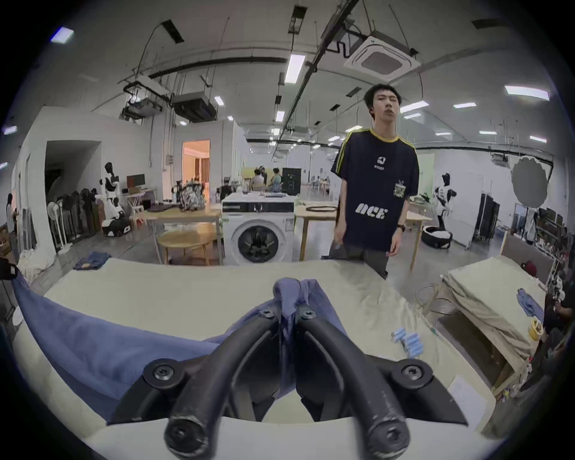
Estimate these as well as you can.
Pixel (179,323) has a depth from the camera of 47 cm.
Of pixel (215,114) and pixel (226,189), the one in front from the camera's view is pixel (226,189).
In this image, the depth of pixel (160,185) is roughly 458 cm.
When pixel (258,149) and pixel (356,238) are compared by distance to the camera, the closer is pixel (356,238).
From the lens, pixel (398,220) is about 82 cm away.
